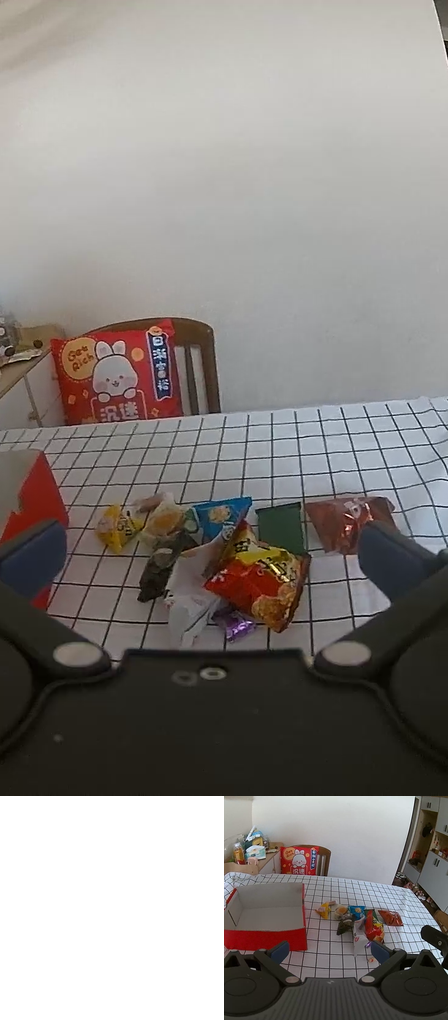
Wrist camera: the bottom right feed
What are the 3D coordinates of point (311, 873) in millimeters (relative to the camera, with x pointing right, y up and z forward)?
(-223, 323, 1168)

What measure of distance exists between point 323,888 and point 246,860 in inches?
24.13

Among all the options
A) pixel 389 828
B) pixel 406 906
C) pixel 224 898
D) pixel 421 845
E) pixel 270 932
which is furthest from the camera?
pixel 421 845

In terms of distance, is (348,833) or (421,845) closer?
(348,833)

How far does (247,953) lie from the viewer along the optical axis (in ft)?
0.998

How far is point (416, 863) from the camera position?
2457mm

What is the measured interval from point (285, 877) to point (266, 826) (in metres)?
0.792

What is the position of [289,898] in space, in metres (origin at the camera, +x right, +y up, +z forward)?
(-0.175, 0.036, 0.459)

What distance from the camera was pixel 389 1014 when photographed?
0.034 meters

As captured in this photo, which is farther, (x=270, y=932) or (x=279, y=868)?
(x=279, y=868)

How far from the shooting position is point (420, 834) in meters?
2.177

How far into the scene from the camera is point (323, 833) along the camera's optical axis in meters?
1.063

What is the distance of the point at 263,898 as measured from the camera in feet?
1.419

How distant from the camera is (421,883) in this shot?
7.343 feet

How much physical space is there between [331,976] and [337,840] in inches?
45.74

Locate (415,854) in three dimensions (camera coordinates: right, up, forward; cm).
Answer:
(194.0, 130.0, 250.2)

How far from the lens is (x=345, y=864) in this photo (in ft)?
4.241

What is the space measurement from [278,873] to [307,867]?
0.267m

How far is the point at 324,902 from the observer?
0.539m

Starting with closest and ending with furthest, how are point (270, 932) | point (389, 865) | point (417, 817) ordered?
point (270, 932)
point (389, 865)
point (417, 817)

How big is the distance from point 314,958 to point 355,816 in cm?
119.6

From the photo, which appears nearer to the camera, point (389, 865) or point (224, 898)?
point (224, 898)

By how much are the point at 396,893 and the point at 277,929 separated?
0.641 meters
